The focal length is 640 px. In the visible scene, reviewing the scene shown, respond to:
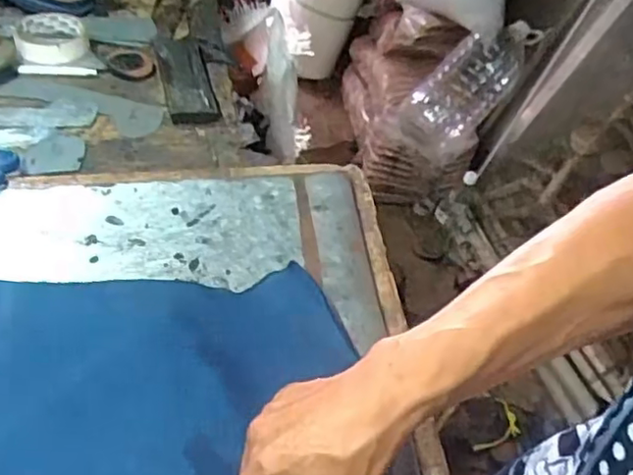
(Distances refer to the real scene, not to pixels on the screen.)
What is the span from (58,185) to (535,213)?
4.967 ft

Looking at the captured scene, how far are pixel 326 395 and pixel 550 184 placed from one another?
5.239 feet

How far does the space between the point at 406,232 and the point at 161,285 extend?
1482mm

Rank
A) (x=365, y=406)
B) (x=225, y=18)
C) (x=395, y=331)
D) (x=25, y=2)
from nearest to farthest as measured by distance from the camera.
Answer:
(x=365, y=406) → (x=395, y=331) → (x=25, y=2) → (x=225, y=18)

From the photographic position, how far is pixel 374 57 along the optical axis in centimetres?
206.9

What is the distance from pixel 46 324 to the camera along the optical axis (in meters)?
0.463

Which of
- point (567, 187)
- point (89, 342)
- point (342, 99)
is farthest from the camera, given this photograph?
point (342, 99)

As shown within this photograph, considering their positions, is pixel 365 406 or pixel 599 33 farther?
pixel 599 33

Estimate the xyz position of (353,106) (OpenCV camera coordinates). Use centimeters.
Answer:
(12.5, -44.3, 216.2)

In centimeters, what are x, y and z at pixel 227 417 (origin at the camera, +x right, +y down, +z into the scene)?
(-6.3, 12.7, 44.6)

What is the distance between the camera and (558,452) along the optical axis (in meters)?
0.488

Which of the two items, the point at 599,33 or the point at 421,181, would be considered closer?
the point at 599,33

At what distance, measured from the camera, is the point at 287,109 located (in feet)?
3.664

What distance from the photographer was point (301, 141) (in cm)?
112.4

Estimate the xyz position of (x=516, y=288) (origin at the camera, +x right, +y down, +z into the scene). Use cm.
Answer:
(11.3, 2.9, 36.7)

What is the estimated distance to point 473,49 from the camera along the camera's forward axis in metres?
1.733

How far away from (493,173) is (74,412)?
1.675m

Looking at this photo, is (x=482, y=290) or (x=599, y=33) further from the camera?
(x=599, y=33)

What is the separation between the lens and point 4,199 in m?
0.547

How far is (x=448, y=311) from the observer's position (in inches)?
15.02

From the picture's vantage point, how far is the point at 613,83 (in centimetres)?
182.0

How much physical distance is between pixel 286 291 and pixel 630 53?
5.352ft

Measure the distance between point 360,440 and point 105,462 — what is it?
0.603 feet
